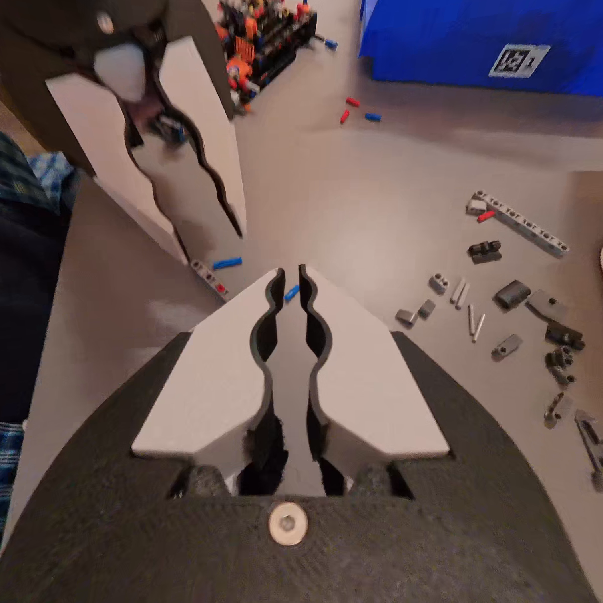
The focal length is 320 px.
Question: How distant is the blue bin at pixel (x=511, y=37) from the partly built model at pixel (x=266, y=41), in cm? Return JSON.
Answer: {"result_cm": 23.0}

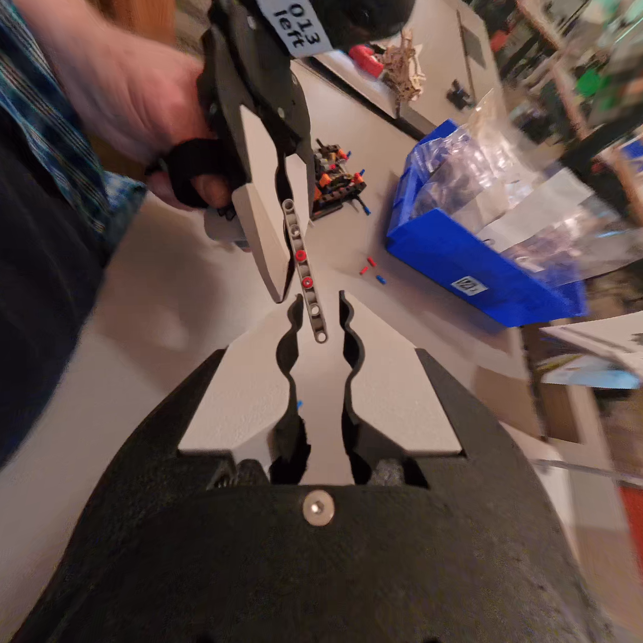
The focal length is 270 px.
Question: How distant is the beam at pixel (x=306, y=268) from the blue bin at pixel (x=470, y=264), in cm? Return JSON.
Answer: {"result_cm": 30.0}

